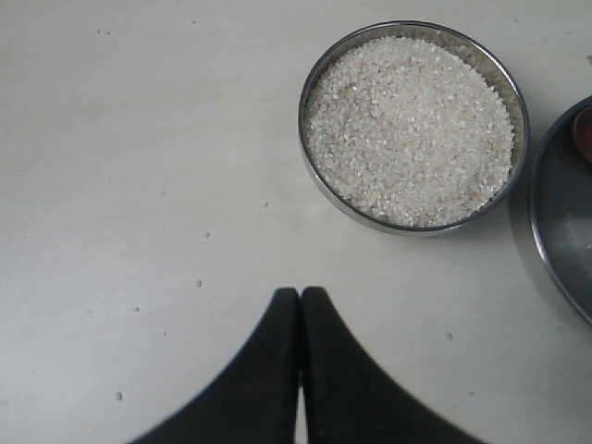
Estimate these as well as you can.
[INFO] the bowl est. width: 13.7 cm
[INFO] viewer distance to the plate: 31.5 cm
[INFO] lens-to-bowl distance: 29.3 cm
